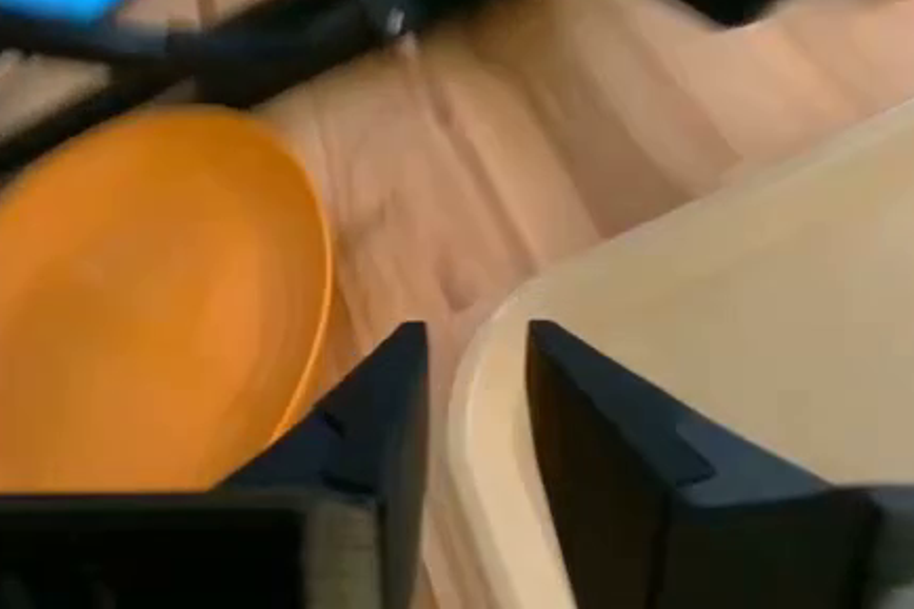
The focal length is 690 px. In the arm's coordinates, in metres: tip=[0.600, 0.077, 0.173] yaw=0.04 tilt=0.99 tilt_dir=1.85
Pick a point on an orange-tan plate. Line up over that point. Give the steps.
Orange-tan plate: at (114, 348)
Going straight down, the gripper lands at: (610, 536)
Gap right in the image ~ -0.237 m
Gap up in the image ~ 0.101 m
Image right, in the arm's axes = (cos(yaw), sin(yaw)) = (cos(0.04), sin(0.04)) = (0.999, 0.040)
Image up, in the arm's axes = (-sin(yaw), cos(yaw)) = (-0.040, 0.999)
Move = gap right * image right + gap up * image up = -0.237 * (0.999, 0.040) + 0.101 * (-0.040, 0.999) = (-0.241, 0.091) m
Target = tip + move = (0.600, 0.077) + (-0.241, 0.091) = (0.359, 0.168) m
Length of the move = sqrt((-0.241)**2 + 0.091**2) = 0.258 m
Lined up before moving (within 0.02 m)? 0.258 >= 0.02, so no
